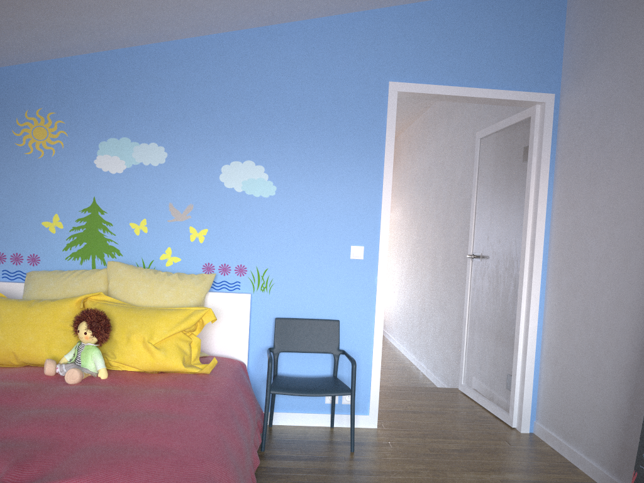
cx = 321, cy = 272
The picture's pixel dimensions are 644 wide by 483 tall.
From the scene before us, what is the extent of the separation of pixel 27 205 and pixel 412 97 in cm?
241

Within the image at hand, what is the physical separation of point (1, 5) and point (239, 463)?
229 centimetres

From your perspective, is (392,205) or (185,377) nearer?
(185,377)

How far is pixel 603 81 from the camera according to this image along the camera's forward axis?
297 cm

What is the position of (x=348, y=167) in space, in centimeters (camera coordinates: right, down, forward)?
(16, -63, 338)

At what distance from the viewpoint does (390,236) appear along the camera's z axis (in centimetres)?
876

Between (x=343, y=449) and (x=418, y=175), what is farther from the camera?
(x=418, y=175)

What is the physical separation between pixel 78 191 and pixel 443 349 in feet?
12.3

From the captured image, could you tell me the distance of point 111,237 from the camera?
331 cm

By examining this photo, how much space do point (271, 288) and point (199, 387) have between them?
1001 millimetres

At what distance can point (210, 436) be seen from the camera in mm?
2005

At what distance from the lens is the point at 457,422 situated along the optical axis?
12.0 feet

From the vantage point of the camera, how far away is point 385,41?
11.0 ft

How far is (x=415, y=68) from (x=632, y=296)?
1783 mm

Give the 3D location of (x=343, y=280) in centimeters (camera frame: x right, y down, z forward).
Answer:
(13, 5, 342)

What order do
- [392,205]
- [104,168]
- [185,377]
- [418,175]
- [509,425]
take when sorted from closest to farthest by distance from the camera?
[185,377] < [104,168] < [509,425] < [418,175] < [392,205]

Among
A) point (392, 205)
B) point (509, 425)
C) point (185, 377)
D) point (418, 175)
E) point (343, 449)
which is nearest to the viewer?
point (185, 377)

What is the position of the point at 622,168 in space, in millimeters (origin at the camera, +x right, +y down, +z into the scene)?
(1488, -515, 2758)

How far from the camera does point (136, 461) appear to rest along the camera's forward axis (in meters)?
1.64

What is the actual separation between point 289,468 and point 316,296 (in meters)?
1.05

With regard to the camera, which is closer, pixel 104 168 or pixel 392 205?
pixel 104 168

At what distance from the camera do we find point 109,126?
10.7ft

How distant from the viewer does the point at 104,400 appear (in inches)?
86.7
